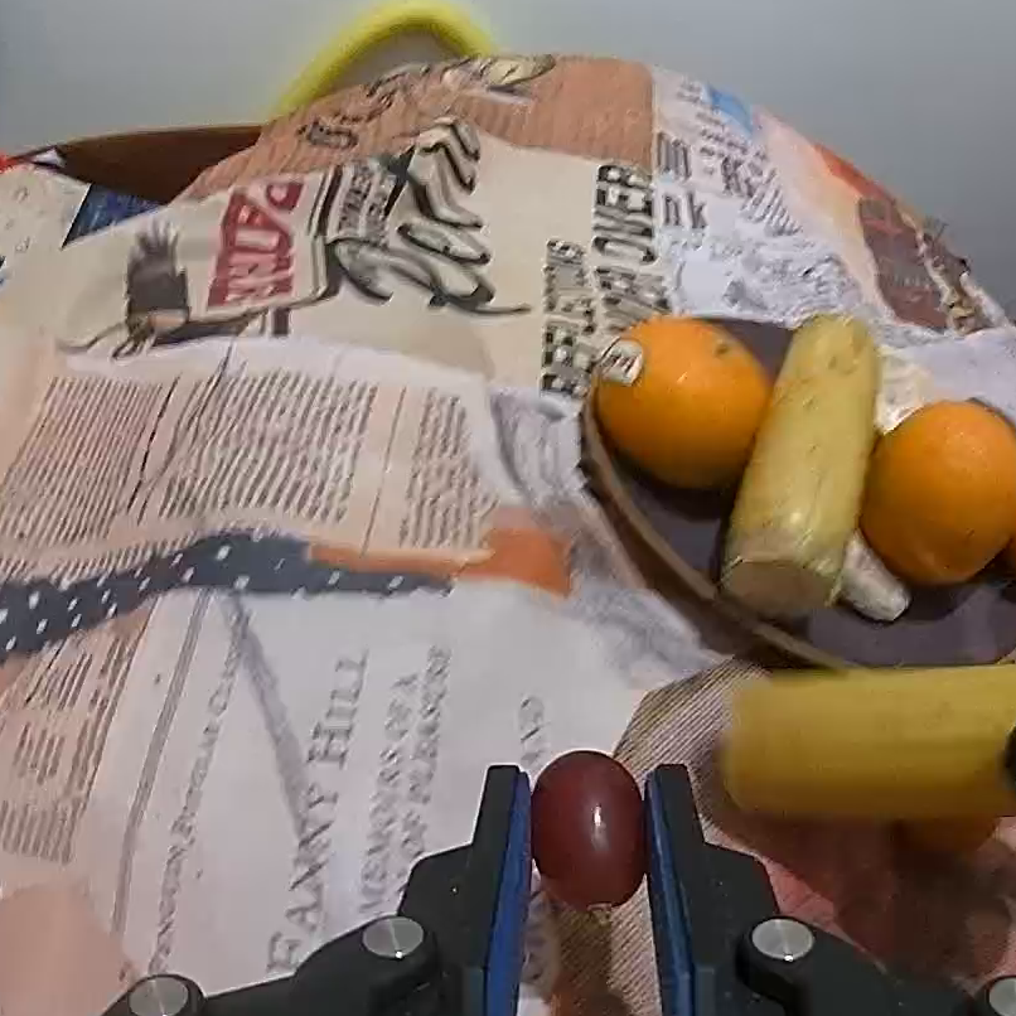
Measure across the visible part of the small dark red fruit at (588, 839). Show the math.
Actual size ≈ 2.5 cm
Edges: (588, 751), (588, 909)
Size in the image = 909 - 751 = 158 px
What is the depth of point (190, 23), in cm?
96.4
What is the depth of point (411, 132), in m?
0.502
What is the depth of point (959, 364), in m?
0.418
